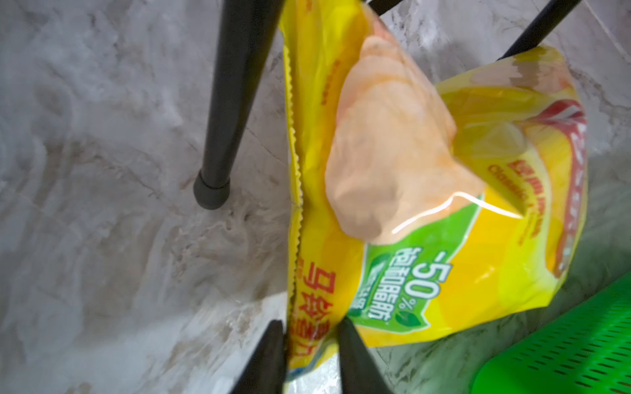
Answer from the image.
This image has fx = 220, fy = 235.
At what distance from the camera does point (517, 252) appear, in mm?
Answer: 85 mm
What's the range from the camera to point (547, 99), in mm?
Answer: 107 mm
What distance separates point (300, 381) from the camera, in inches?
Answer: 5.3 in
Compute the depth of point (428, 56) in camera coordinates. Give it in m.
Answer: 0.181 m
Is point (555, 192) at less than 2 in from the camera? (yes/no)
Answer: no
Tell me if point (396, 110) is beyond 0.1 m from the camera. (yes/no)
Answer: no
